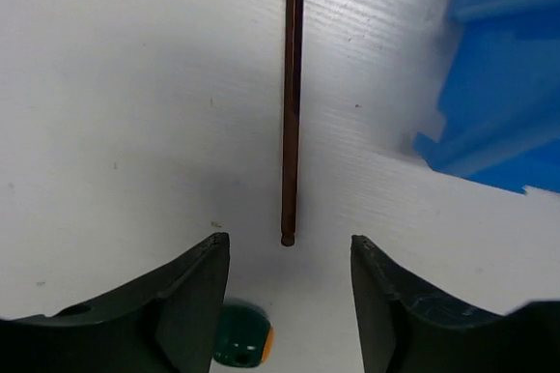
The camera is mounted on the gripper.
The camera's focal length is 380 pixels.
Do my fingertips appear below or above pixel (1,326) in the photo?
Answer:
above
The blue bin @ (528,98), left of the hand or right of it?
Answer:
right
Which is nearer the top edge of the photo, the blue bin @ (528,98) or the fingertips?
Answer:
the blue bin @ (528,98)
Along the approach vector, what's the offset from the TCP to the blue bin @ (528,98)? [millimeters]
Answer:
7
